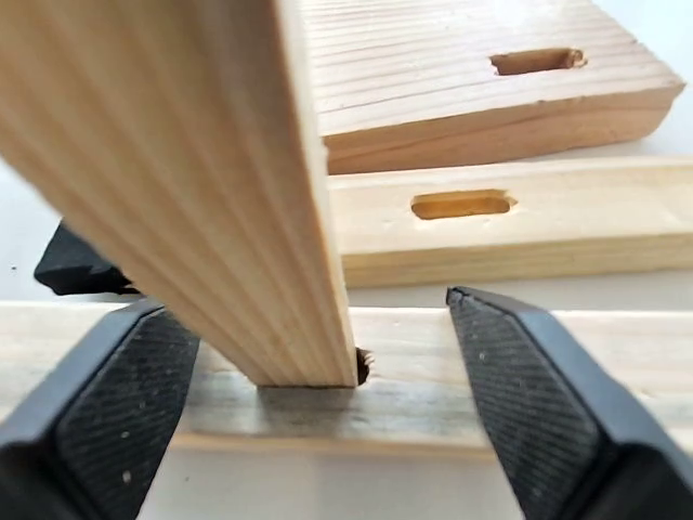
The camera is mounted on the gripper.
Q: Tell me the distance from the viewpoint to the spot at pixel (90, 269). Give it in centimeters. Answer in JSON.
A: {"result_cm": 12.1}
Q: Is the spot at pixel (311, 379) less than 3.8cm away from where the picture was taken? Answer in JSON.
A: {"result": false}
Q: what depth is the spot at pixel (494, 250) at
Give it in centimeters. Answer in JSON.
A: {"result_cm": 10.6}
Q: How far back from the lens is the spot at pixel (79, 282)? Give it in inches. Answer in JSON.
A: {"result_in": 4.8}
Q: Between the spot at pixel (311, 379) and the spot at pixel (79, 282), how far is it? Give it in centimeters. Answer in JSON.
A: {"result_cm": 10.2}
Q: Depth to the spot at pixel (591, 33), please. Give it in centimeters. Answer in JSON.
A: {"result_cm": 14.5}
